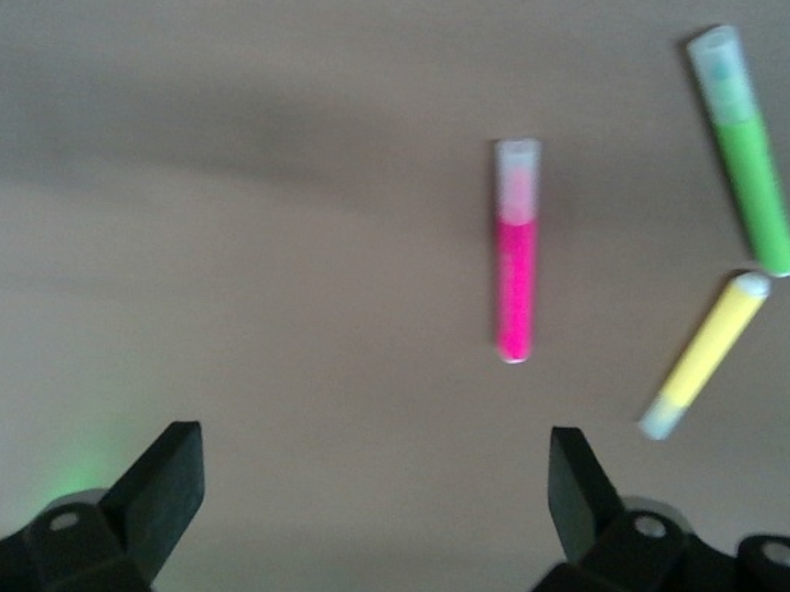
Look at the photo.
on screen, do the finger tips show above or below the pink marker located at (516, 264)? Below
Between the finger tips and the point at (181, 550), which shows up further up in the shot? The finger tips
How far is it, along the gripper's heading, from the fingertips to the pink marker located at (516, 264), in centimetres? About 11.5 centimetres
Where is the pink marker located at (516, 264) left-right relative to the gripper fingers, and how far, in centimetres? Right: 5.9 centimetres
